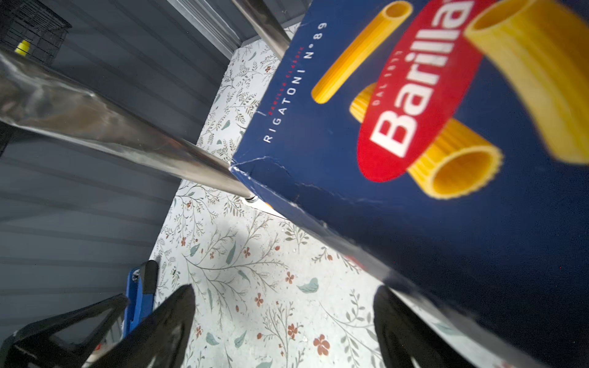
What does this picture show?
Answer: A dark blue Barilla rigatoni box is seen up close beside a shiny metal bar, above a white surface with a floral pattern, with dark gripper fingers at the bottom edge.
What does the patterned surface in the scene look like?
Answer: It is white with a print of flowers, leafy stems and birds.
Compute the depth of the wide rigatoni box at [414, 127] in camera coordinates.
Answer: Looking through the camera, the wide rigatoni box at [414, 127] is about 79mm away.
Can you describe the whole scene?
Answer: A blue Barilla pasta box with pictures of rigatoni fills the upper right, next to a shiny metal bar that crosses the view. Below is a white surface printed with flowers, leaves and birds, and a grey ridged surface lies to the left. Dark gripper fingers reach in from the bottom, with a blue and black object near the lower left and a black wire mesh item in the top left corner.
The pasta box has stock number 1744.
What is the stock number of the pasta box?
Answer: 1744
